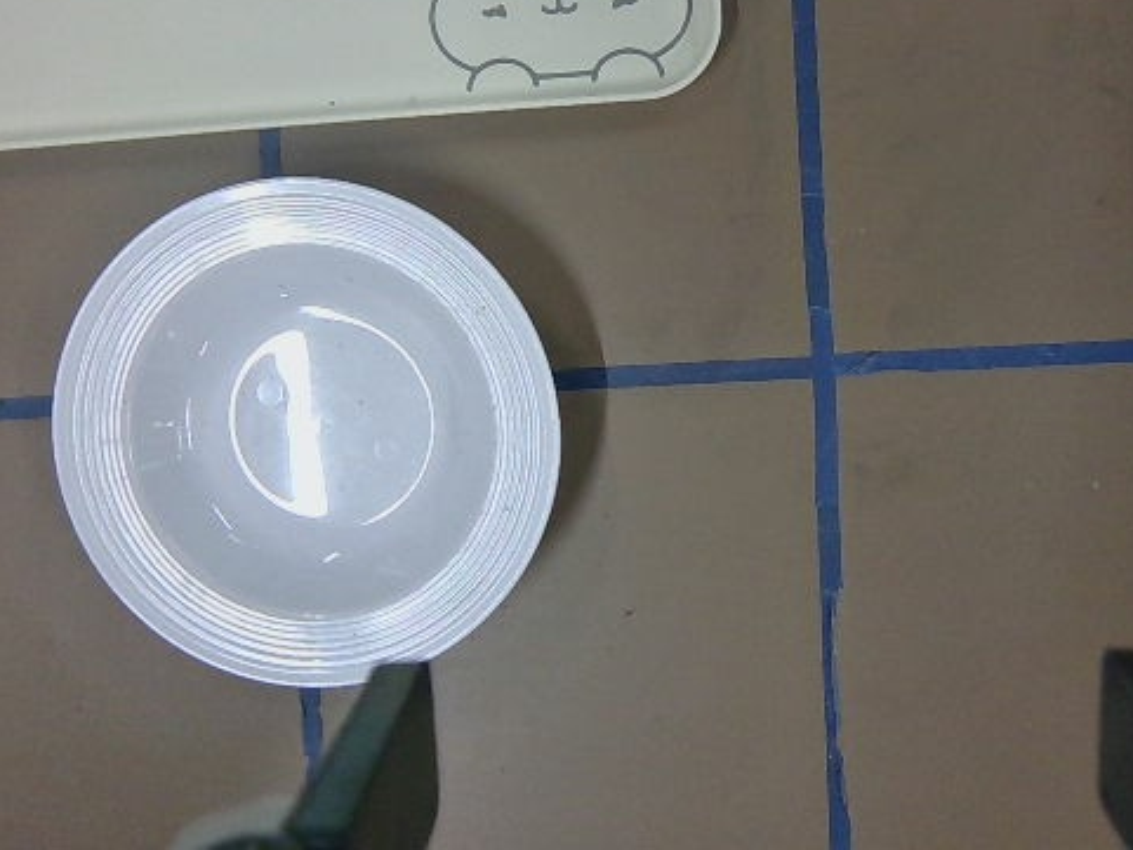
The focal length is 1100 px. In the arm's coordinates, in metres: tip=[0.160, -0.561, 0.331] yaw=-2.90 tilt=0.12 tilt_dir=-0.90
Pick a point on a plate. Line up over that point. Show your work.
Plate: at (305, 427)
Going straight down, the gripper lands at: (747, 411)
Offset right in the picture ~ -0.203 m
Offset up in the picture ~ -0.002 m
Picture right, in the arm's axes = (cos(yaw), sin(yaw)) = (cos(-2.90), sin(-2.90)) = (-0.971, -0.239)
Picture up, in the arm's axes = (-sin(yaw), cos(yaw)) = (0.239, -0.971)
Move = offset right * picture right + offset up * picture up = -0.203 * (-0.971, -0.239) + (-0.002) * (0.239, -0.971) = (0.197, 0.050) m
New position = tip + move = (0.160, -0.561) + (0.197, 0.050) = (0.357, -0.511) m
Length of the move = sqrt(0.197**2 + 0.050**2) = 0.203 m
Lined up already (within 0.02 m)? 0.203 >= 0.02, so no
